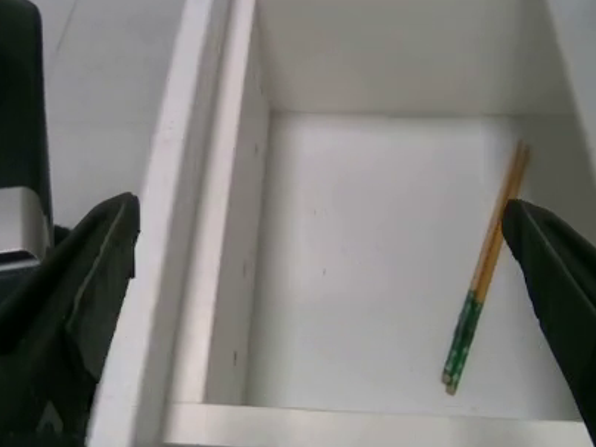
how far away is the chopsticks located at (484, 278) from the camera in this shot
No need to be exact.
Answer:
About 0.37 metres
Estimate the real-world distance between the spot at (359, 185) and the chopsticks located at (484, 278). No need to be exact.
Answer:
About 0.13 metres
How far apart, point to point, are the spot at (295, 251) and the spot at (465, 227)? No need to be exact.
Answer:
About 0.14 metres
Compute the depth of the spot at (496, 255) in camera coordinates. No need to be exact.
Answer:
About 0.38 metres
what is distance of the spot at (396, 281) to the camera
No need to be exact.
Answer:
About 0.37 metres
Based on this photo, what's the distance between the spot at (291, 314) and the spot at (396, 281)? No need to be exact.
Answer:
About 0.09 metres
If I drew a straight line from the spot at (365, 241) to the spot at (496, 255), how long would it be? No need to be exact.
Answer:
About 0.10 metres
